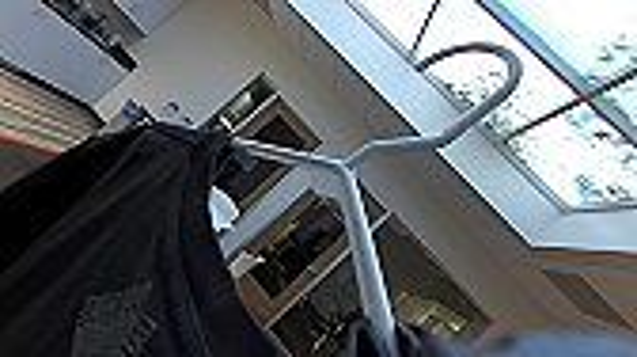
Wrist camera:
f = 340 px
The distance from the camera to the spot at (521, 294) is 3485 mm.
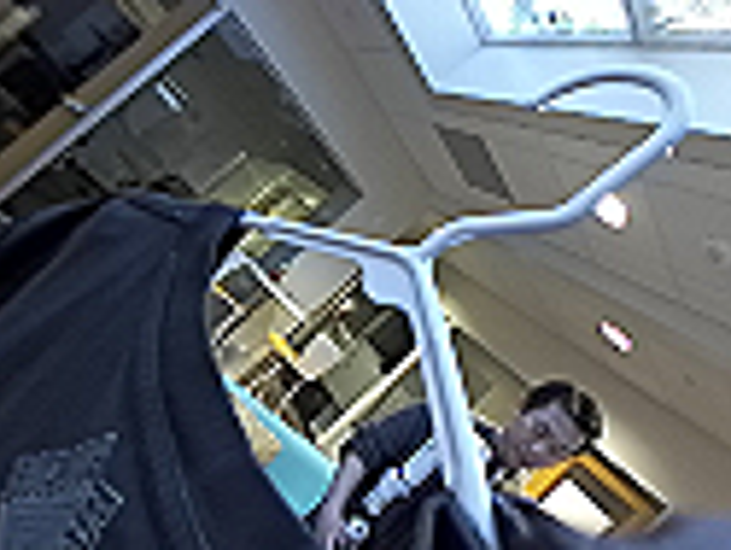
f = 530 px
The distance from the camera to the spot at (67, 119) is 3321 mm.
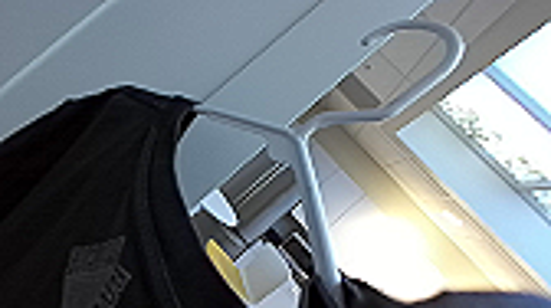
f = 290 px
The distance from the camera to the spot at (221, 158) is 423 mm.
